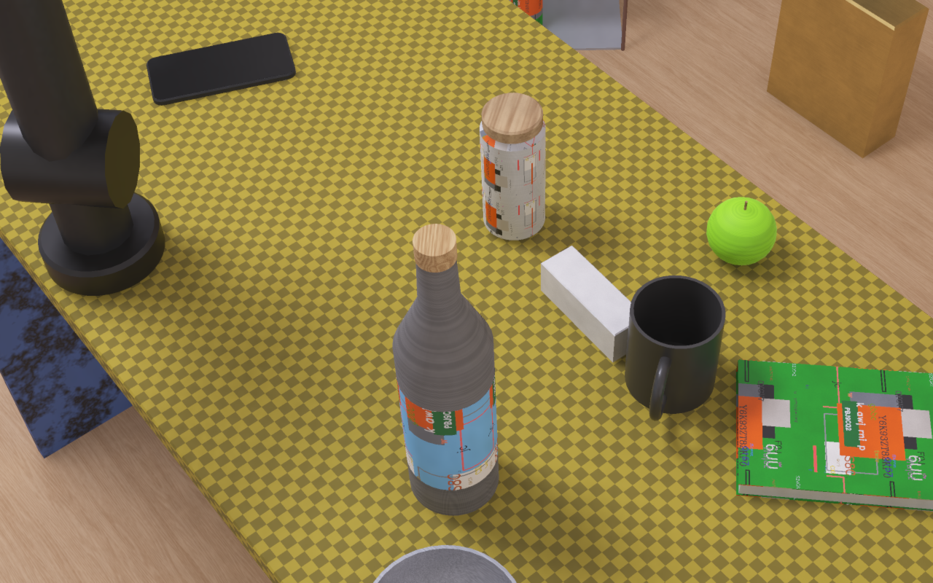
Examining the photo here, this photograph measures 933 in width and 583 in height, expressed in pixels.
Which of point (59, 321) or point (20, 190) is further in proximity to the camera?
point (59, 321)

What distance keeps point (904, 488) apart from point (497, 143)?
1.507 feet

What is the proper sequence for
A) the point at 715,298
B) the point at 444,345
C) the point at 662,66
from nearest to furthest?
the point at 444,345 < the point at 715,298 < the point at 662,66

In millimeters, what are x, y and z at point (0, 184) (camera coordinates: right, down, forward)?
(-480, -110, 1440)

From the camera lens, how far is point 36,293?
204.0 cm

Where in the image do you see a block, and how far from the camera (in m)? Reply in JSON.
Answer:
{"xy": [587, 300], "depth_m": 1.258}

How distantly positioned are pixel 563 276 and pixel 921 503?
0.364m

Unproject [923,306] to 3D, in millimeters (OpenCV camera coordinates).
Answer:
(785, 26, 2402)

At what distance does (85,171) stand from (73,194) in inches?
1.19

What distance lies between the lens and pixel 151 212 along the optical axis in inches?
53.43

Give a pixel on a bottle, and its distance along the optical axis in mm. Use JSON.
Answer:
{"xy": [446, 385], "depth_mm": 1026}

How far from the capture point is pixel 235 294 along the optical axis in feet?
4.371

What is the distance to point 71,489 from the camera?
2.231m

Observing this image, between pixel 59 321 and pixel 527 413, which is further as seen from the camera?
pixel 59 321

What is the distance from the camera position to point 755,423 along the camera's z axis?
1193 millimetres

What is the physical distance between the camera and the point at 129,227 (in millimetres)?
1336

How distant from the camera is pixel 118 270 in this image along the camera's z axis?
1.315 m

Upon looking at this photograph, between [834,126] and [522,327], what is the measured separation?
154.2cm

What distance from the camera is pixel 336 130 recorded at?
1472mm
